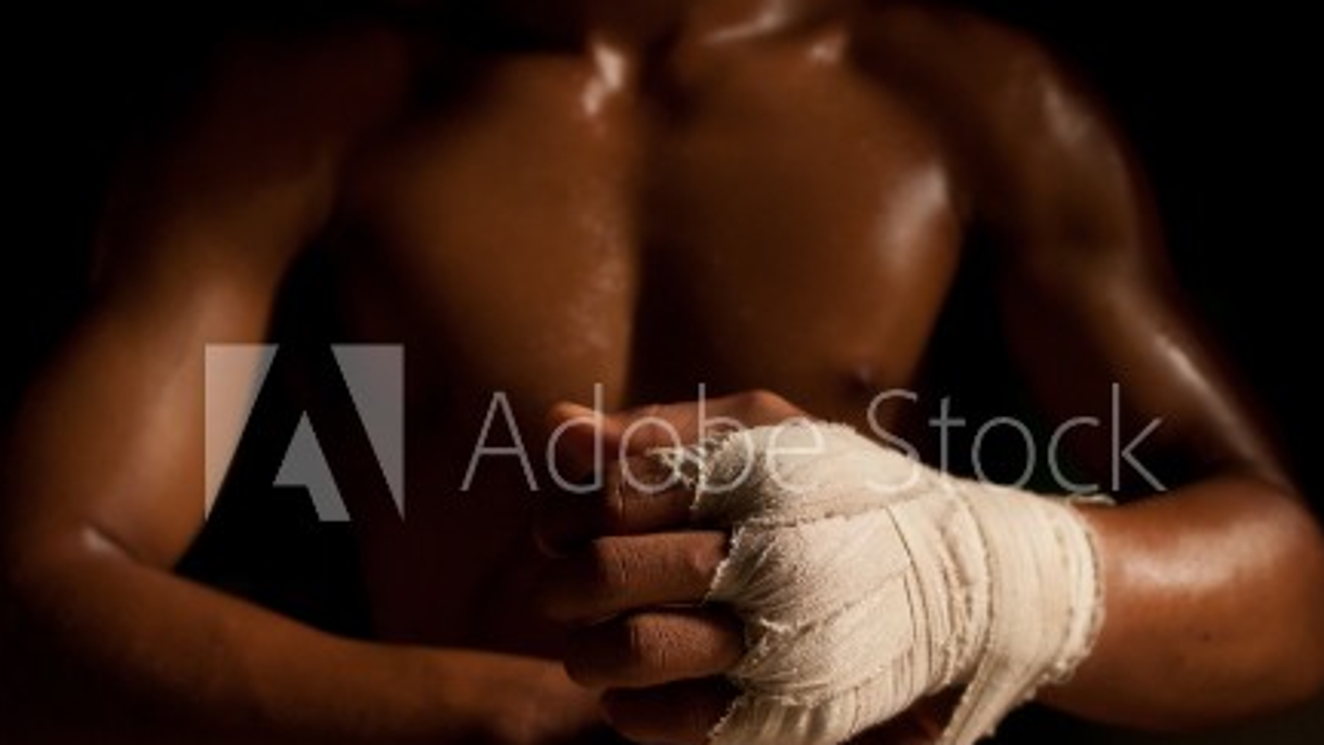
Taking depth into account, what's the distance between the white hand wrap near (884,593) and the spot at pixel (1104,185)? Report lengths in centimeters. 29.5 cm
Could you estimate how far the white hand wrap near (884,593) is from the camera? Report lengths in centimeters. 101.8 cm
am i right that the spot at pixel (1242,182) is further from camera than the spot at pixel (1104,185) yes
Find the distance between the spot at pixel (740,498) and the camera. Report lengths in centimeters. 100.9 cm
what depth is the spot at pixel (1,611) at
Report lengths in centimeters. 111.4 cm
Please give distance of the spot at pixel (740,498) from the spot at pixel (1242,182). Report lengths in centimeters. 53.2 cm
